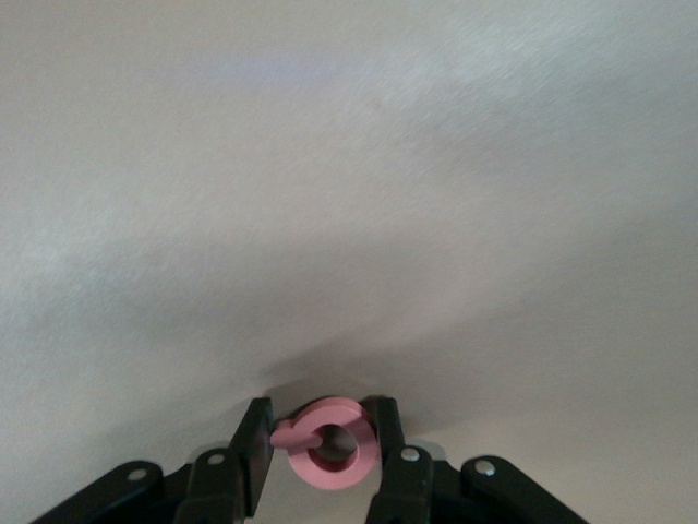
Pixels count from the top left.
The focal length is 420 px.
For this image, determine the depth of the spot at pixel (444, 259). Answer in mm. Use a full sentence. -> The spot at pixel (444, 259) is at a depth of 153 millimetres.
How far back from the lens is the spot at pixel (101, 155)? Answer in mm. Use a full sentence. -> Relative to the camera, the spot at pixel (101, 155) sits at a depth of 145 millimetres.
What's the distance to the spot at pixel (529, 216) from the camera position? Answer in mm. Use a full sentence. -> The spot at pixel (529, 216) is at a depth of 151 millimetres.
Give me the range from the camera to the spot at pixel (577, 336). Answer in mm. Use a full sentence. -> The spot at pixel (577, 336) is at a depth of 159 millimetres.
Is the gap between the camera and the spot at pixel (455, 271) smaller than 100 millimetres? Reply YES or NO. -> NO.
What's farther from the viewpoint: the spot at pixel (473, 382) or the spot at pixel (502, 499)? Use a full sentence. -> Comparing how far the spot at pixel (473, 382) and the spot at pixel (502, 499) are from the camera, the farther is the spot at pixel (473, 382).
